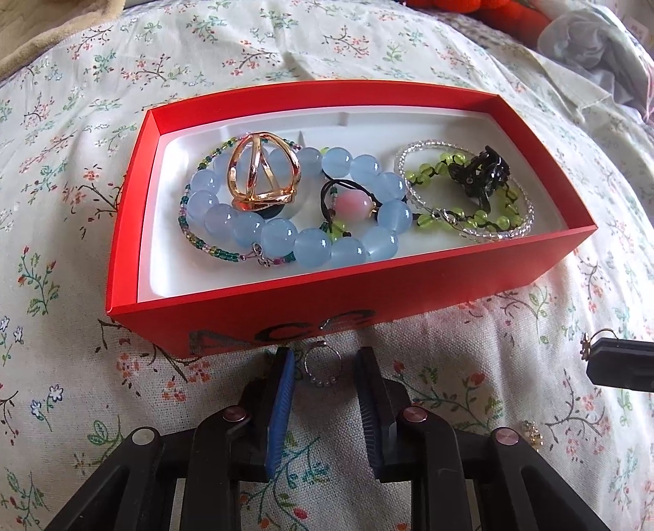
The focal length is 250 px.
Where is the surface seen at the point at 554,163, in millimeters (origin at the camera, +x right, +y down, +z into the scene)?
(105, -52, 101)

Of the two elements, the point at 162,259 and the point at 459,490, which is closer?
the point at 459,490

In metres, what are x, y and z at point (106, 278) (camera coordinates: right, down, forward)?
(-0.102, 0.001, 0.111)

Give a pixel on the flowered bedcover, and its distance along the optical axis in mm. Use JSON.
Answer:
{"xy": [470, 343], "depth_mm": 118}

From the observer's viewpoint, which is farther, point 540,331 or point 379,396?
point 540,331

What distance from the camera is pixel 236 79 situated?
219 mm

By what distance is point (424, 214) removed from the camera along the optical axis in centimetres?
10.3

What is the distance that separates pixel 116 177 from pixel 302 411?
164 millimetres

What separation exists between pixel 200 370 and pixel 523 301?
15.4 cm

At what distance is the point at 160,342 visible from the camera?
0.280 ft

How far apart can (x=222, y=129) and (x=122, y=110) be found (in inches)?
6.58

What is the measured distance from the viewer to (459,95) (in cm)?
12.2

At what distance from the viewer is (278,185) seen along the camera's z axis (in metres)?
0.099

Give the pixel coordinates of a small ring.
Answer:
(322, 364)

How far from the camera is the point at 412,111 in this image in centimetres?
12.5

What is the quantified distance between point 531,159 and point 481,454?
0.131 meters

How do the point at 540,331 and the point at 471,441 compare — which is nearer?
the point at 471,441

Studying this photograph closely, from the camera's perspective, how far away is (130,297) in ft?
0.235

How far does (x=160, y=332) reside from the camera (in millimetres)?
78
